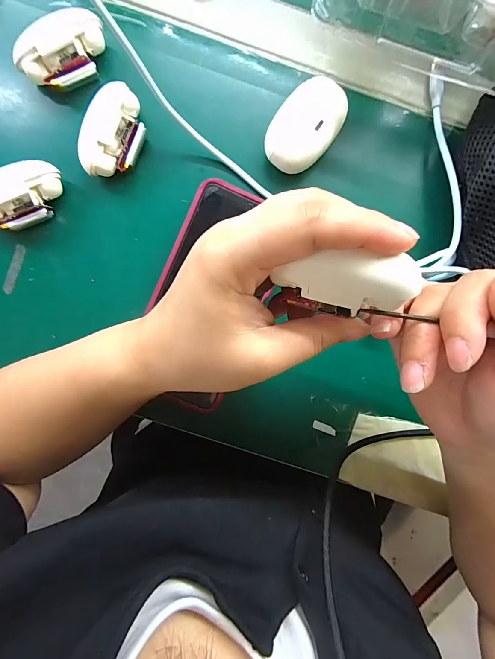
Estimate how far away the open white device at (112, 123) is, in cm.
24.9
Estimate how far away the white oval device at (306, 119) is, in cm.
25.0
